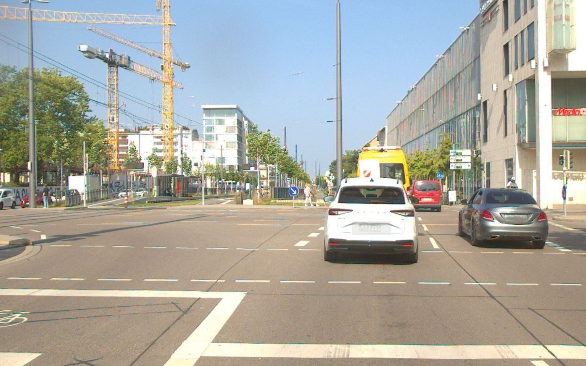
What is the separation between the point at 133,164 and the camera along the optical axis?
68.8 metres

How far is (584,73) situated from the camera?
47.3 m

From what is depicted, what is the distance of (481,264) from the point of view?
42.0 ft

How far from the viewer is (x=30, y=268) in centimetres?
1214

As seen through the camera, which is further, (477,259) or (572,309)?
(477,259)

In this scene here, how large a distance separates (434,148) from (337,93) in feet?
62.4

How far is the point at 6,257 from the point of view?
13.6 meters

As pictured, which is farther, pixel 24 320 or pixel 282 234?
pixel 282 234

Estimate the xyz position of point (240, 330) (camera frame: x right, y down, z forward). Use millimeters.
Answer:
(-555, 1498, 7307)

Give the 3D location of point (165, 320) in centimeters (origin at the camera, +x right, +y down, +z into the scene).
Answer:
(-140, 146, 765)

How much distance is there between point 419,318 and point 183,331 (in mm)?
2673

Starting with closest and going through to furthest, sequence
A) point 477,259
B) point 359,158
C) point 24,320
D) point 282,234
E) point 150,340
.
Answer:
point 150,340
point 24,320
point 477,259
point 282,234
point 359,158

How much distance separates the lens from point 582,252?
1517 centimetres

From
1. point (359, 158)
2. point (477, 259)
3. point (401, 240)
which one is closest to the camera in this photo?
point (401, 240)

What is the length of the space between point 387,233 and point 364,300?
3283mm

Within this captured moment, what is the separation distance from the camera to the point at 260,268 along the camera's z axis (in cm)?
1216

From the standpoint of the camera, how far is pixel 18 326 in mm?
7474

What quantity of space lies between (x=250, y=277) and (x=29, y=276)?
11.4ft

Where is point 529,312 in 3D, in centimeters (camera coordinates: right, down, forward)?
(290, 152, 813)

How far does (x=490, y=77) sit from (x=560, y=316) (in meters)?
55.1

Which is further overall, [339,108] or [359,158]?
[339,108]

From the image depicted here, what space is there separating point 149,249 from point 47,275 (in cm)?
417

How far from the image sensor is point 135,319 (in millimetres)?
7794
